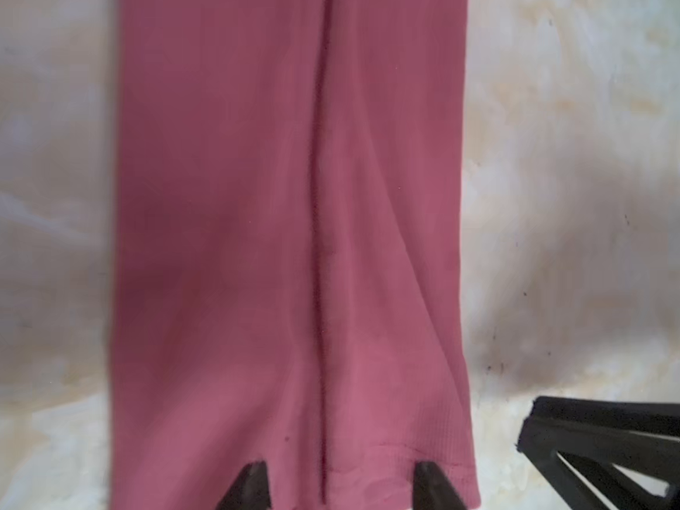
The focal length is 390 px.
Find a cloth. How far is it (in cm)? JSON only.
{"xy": [256, 188], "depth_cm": 16.5}
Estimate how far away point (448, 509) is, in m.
0.077
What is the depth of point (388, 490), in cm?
19.6
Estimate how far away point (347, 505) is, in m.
0.182
